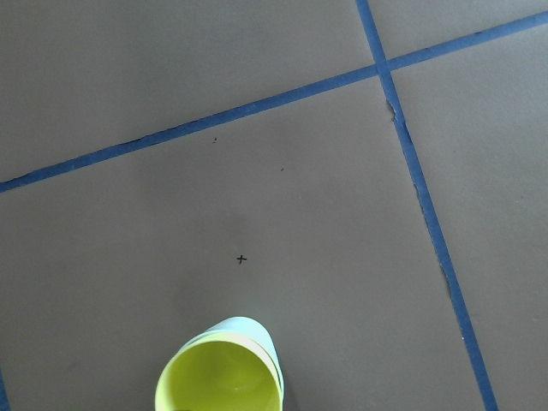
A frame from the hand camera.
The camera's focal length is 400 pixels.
Q: What is the true 3D distance from pixel column 38, row 114 to pixel column 46, row 109 (inches)? Answer in JSON.
A: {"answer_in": 0.3}
Q: How far into the scene is pixel column 400, row 37, counting from the camera (inches)? Answer in JSON.
A: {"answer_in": 13.5}
Q: distance pixel column 260, row 336 and pixel column 35, row 391
(Unit: inches) Answer in JSON.
A: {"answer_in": 8.5}
Q: What's the camera-distance offset of pixel column 38, row 114 beyond pixel column 260, row 336 (inches)? Answer in JSON.
A: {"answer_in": 2.7}
Q: What is the depth value of pixel column 261, row 130 (inches)? Answer in JSON.
A: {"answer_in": 13.6}
